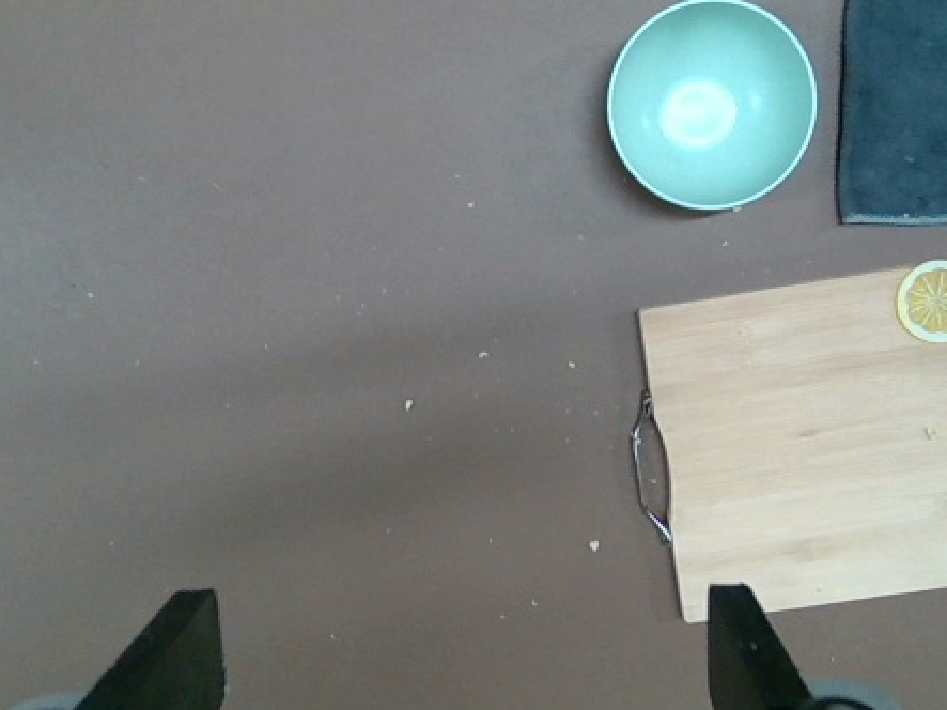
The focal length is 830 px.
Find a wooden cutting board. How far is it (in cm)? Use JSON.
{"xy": [860, 443], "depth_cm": 58.8}
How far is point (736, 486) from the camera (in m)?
0.594
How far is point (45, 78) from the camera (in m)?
0.585
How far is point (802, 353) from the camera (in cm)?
58.4
